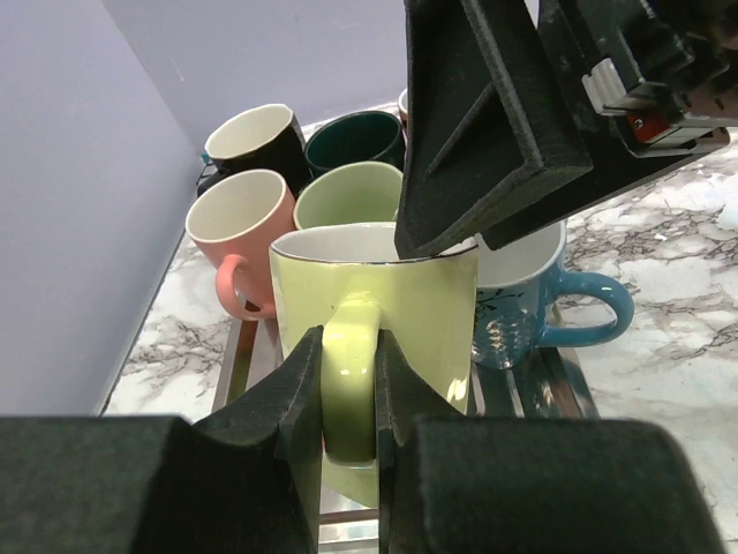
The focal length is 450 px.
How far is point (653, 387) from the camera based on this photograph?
0.27 metres

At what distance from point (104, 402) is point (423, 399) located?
423mm

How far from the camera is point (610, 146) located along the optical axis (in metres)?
0.14

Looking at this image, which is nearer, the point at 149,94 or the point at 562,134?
the point at 562,134

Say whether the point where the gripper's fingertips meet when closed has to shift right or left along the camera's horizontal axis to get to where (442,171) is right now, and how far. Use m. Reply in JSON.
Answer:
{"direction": "right", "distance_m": 0.028}

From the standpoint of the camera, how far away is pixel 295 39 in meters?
0.56

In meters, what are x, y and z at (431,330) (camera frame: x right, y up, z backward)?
(0.021, -0.017, -0.160)

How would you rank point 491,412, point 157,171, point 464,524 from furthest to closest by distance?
1. point 157,171
2. point 491,412
3. point 464,524

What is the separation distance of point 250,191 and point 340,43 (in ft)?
1.01

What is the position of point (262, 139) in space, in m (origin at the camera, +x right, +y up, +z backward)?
(-0.097, 0.126, -0.395)

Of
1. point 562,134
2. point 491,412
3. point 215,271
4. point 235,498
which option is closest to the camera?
point 235,498

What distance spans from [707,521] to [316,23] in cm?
62.4

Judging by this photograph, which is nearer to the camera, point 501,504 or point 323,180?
point 501,504

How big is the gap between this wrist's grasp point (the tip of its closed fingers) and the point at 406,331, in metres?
0.02

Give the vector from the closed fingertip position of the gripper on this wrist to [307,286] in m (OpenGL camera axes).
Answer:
(-0.016, 0.017, -0.007)

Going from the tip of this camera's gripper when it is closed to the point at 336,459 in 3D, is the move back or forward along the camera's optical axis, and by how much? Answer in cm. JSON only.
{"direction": "back", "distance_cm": 2.7}

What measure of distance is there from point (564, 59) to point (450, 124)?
0.03 meters

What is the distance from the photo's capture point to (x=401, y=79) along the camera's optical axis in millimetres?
597

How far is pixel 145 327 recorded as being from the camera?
0.43 meters

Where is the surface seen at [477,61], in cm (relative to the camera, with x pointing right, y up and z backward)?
(2.8, 5.8, -11.8)

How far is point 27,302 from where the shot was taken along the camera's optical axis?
1.245 feet

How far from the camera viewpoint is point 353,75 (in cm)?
59.4

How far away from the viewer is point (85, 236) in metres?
0.45

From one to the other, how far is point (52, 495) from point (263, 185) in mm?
349

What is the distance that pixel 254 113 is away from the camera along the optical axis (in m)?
0.42

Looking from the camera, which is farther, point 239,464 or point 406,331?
point 406,331

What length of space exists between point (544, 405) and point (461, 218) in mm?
196
